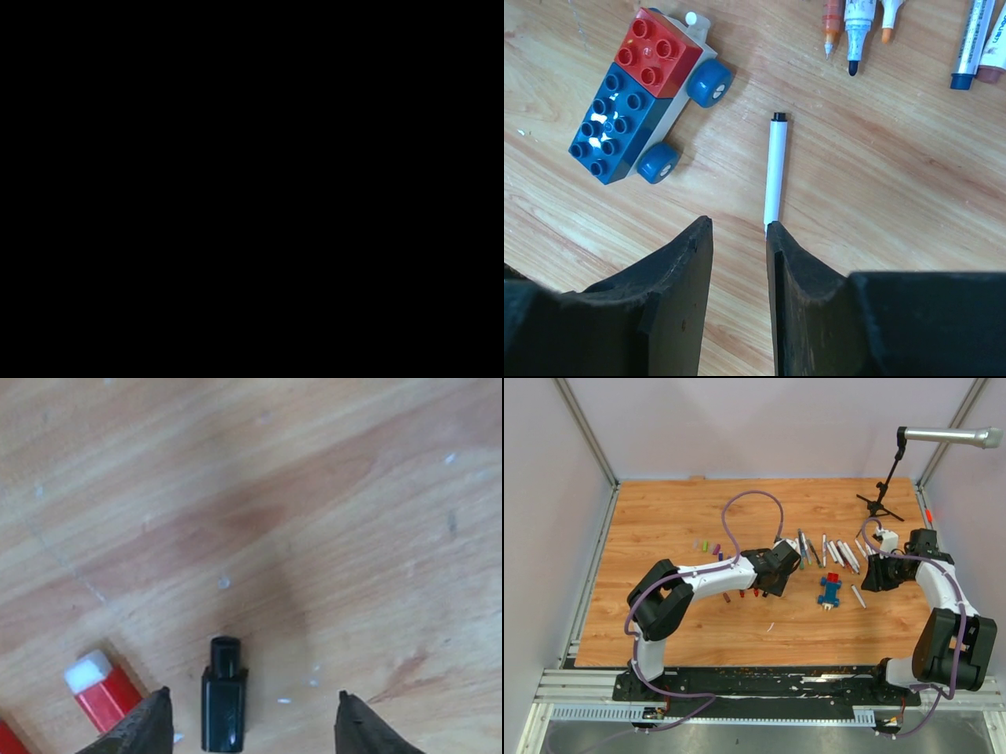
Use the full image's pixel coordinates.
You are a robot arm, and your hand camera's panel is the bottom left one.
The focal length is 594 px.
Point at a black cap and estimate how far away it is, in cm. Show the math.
Pixel: (223, 702)
Endpoints: (225, 637), (225, 753)
Size in the image = 753 - 637 = 116 px
True size ≈ 3.5 cm
Depth = focal length · true size / size in the image = 594 · 3.5 / 116 = 17.9 cm
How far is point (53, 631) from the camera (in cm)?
17.6
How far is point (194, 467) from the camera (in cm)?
15.8
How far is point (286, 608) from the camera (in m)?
0.170
